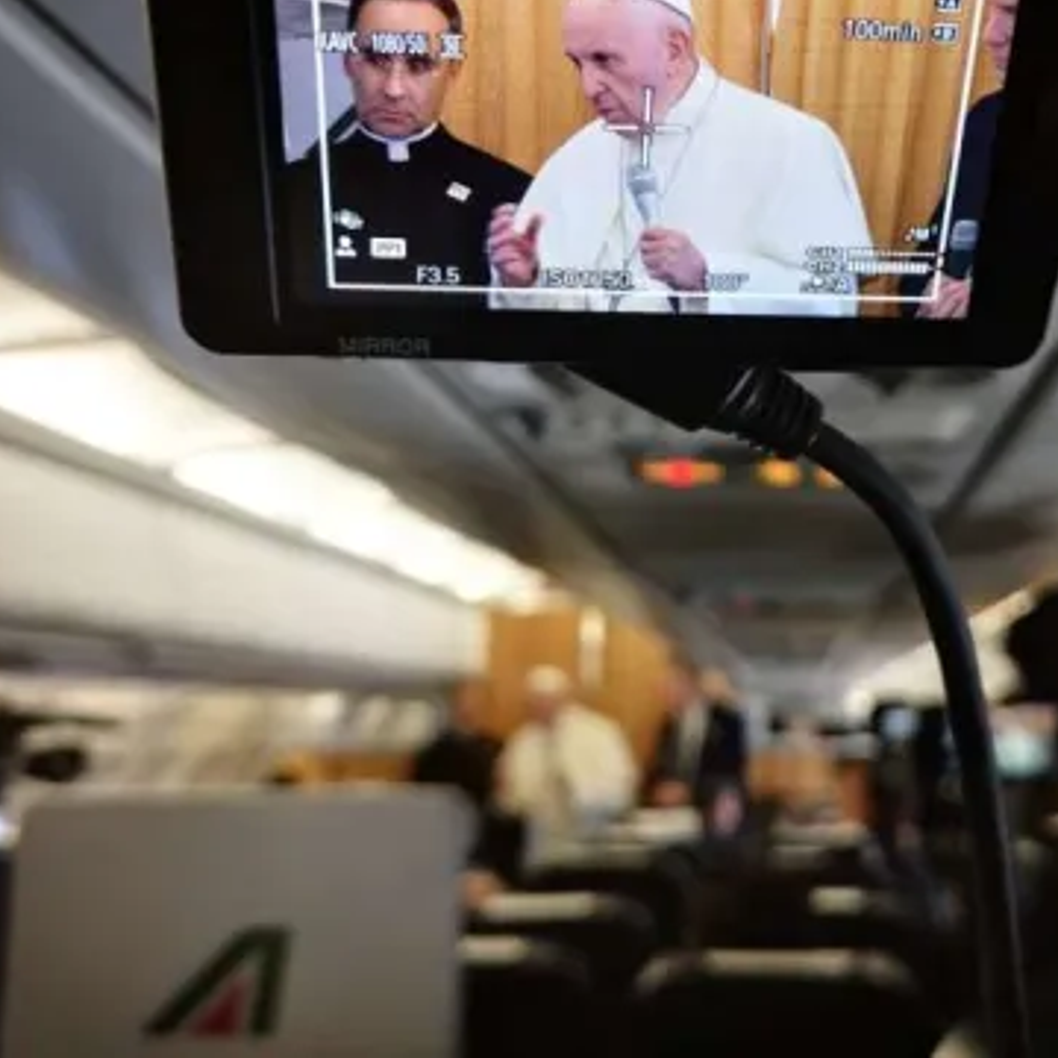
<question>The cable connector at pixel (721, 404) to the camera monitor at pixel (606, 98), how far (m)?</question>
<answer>about 0.035 meters</answer>
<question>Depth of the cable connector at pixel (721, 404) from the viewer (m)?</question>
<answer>about 0.281 meters</answer>
